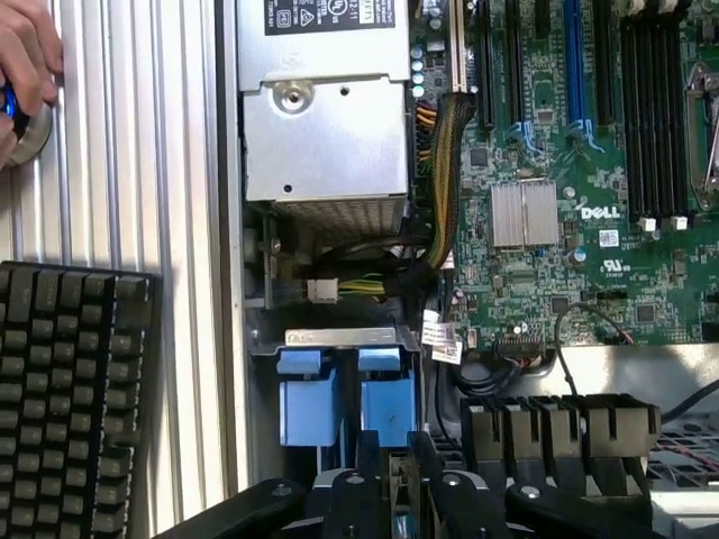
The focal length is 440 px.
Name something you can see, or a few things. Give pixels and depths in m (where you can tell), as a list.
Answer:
- keyboard [67,393]: 0.311 m
- white wire connector [324,290]

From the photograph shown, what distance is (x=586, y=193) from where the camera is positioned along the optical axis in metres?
0.303

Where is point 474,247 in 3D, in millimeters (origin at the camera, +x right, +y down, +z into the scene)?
(80, -19, 307)

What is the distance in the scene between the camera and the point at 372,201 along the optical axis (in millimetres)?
176

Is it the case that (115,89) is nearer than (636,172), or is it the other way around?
(636,172)

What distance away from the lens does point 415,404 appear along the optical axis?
0.175 meters

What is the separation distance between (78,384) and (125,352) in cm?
4.2

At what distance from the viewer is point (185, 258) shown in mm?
344

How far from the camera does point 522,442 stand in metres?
0.230

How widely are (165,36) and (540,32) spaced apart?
28.4cm

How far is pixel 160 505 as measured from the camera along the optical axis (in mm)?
343

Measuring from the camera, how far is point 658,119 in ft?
0.969

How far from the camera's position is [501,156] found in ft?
1.005

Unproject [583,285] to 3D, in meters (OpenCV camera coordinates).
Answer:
(0.154, 0.008, 0.302)

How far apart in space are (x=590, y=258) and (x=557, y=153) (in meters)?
0.076

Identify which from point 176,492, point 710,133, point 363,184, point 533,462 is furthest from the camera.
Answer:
point 176,492

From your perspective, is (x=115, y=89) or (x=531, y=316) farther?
(x=115, y=89)

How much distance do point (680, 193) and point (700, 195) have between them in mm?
17
